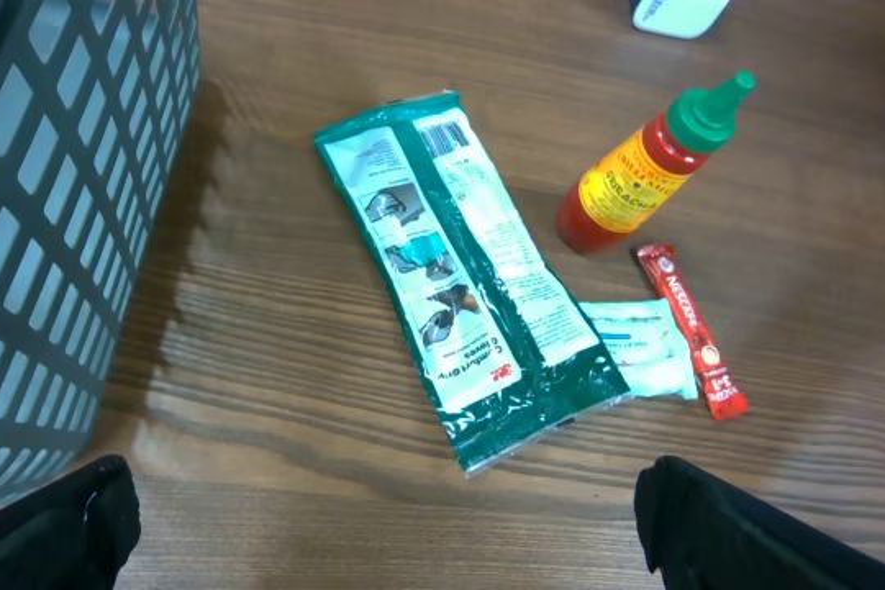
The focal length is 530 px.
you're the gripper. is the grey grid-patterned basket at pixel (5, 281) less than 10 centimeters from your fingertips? no
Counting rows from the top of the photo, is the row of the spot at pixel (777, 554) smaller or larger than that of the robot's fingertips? larger
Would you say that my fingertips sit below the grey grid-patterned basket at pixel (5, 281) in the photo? yes
